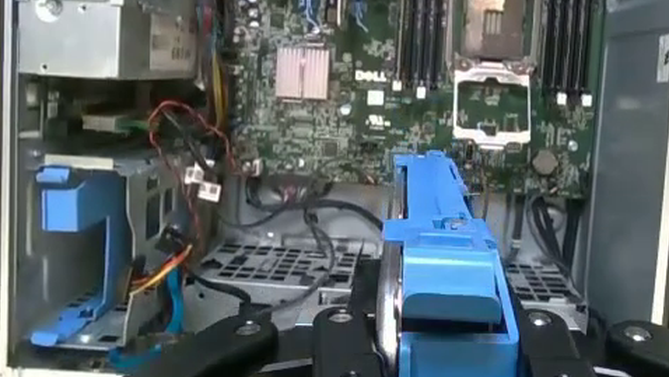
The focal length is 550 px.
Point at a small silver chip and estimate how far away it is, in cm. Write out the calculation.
Pixel: (303, 65)
Endpoints: (276, 73), (328, 73)
Apparent size = 328 - 276 = 52 px
True size: about 4.4 cm
Depth = focal length * true size / apparent size = 550 * 4.4 / 52 = 46.5 cm
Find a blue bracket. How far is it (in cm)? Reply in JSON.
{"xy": [458, 362], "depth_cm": 9.5}
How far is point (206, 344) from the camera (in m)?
0.094
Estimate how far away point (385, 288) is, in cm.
11.2
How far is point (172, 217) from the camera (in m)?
0.408
